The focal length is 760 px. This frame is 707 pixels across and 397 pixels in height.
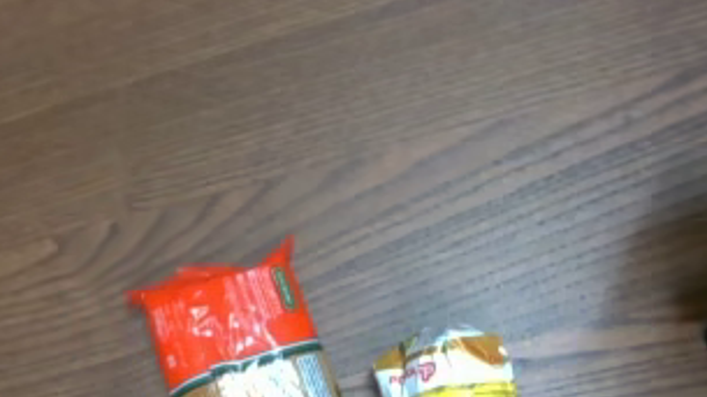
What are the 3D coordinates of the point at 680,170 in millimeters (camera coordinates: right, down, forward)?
(165, -13, 428)

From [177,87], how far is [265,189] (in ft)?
0.30

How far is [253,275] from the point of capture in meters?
0.38

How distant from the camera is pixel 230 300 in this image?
1.220ft

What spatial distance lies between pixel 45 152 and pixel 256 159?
13.6 centimetres

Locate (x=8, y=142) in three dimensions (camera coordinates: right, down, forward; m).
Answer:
(-0.221, -0.037, 0.457)

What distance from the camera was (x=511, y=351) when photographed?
1.301ft

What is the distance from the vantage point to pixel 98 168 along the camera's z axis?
1.465 feet

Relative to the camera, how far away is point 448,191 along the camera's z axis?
430mm

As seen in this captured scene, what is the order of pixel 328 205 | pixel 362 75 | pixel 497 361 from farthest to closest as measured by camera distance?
pixel 362 75 → pixel 328 205 → pixel 497 361

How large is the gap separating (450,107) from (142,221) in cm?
18.8

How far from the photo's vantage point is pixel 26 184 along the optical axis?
0.45 metres

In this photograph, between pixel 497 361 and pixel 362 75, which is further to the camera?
pixel 362 75

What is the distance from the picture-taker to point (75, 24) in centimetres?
48.6

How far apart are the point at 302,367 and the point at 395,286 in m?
0.08

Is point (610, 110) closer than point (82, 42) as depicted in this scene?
Yes

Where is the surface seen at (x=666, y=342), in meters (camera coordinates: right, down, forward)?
(0.150, 0.071, 0.395)

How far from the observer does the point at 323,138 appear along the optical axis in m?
0.45

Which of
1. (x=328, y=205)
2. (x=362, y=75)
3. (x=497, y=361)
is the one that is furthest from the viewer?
(x=362, y=75)

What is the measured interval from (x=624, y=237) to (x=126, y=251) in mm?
269

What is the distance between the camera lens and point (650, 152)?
43.3 cm

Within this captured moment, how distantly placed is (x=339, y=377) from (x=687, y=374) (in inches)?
6.52
